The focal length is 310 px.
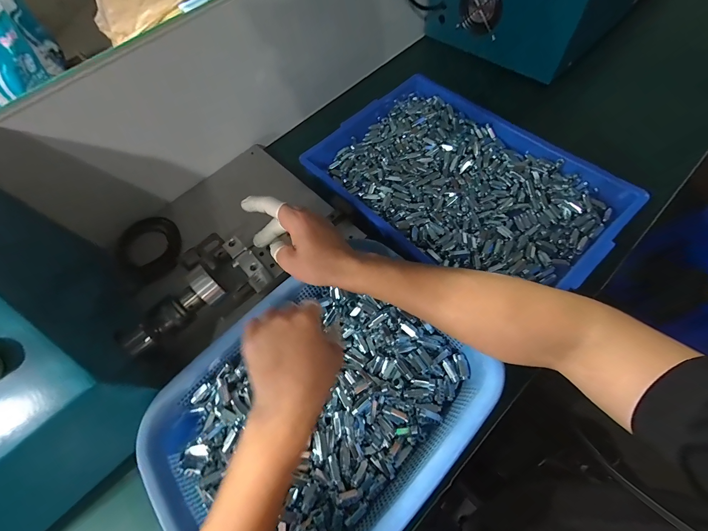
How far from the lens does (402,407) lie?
0.352 m

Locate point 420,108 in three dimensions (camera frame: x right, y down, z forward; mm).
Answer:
(119, -282, 557)

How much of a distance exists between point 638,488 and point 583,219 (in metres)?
0.325

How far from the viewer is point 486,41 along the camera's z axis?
59.3 cm

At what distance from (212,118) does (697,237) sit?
3.408 feet

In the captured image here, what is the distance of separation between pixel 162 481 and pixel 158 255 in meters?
0.308

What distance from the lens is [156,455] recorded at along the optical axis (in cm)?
30.4

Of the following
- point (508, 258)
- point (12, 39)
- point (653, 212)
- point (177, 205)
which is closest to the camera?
point (508, 258)

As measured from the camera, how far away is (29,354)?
0.793ft

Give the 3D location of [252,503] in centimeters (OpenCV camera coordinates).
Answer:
(-7.0, 16.4, 21.3)

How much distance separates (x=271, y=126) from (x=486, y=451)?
63.2 cm

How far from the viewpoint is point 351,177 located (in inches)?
20.30

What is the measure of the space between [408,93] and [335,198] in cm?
27.9

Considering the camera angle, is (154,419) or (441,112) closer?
(154,419)

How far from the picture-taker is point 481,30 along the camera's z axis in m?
0.586

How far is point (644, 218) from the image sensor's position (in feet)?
2.374

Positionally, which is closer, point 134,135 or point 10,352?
point 10,352

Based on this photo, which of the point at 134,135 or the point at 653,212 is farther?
the point at 653,212

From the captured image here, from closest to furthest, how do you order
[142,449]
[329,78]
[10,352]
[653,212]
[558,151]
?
[10,352] < [142,449] < [558,151] < [329,78] < [653,212]

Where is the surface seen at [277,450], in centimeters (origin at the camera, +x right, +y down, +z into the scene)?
(-5.6, 13.6, 22.7)

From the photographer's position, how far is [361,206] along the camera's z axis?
0.458 metres

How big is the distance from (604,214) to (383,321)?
36.0 cm

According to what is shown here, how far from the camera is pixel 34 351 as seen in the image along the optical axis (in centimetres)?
24.3
